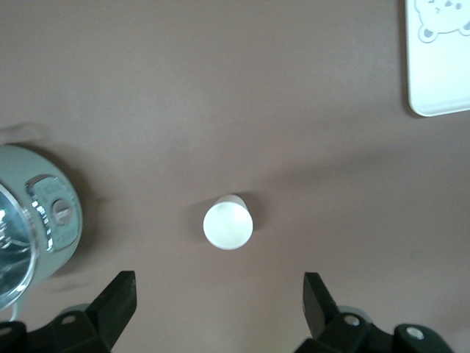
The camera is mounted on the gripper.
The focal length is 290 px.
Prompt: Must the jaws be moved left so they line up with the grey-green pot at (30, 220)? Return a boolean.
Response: true

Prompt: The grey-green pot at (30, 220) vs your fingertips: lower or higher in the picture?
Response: higher

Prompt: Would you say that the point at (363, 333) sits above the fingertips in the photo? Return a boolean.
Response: false

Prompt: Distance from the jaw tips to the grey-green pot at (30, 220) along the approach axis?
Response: roughly 22.9 centimetres

